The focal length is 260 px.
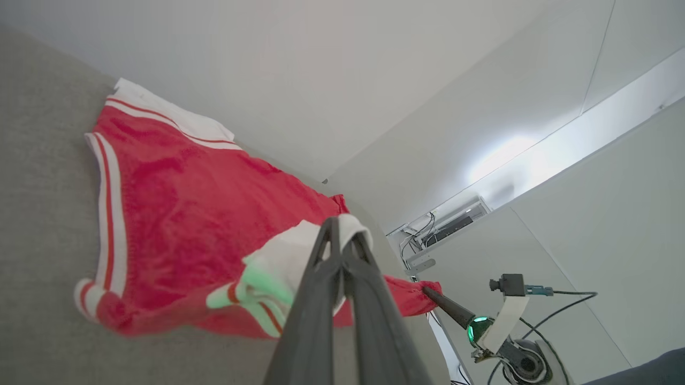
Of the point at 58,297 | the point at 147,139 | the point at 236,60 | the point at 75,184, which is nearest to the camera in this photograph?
the point at 58,297

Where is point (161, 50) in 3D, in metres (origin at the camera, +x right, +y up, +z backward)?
(-0.277, 0.205, -0.404)

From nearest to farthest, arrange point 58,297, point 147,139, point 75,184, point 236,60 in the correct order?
point 58,297
point 75,184
point 147,139
point 236,60

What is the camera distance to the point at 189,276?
0.203 meters

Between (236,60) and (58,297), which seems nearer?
(58,297)

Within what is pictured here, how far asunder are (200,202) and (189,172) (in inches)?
1.41

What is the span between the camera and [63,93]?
0.700ft

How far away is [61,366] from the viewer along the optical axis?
0.124 meters

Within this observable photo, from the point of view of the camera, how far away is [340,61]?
21.32 inches

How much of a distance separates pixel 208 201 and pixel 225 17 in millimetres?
313

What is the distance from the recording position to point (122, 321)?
154 millimetres

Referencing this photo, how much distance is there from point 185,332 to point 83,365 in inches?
2.22

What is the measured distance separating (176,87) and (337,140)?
1.289 ft

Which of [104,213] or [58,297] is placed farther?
[104,213]

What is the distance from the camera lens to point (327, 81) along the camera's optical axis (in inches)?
22.41

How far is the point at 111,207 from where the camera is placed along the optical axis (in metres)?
0.187

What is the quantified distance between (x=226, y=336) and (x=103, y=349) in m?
0.078

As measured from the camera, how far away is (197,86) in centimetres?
47.2

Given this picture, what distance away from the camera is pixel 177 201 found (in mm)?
231

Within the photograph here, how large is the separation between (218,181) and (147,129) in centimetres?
8.0

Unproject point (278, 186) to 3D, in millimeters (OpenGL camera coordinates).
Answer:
(-90, -5, -386)

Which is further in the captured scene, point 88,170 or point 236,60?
point 236,60

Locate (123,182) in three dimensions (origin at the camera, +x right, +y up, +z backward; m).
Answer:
(-0.170, 0.000, -0.204)
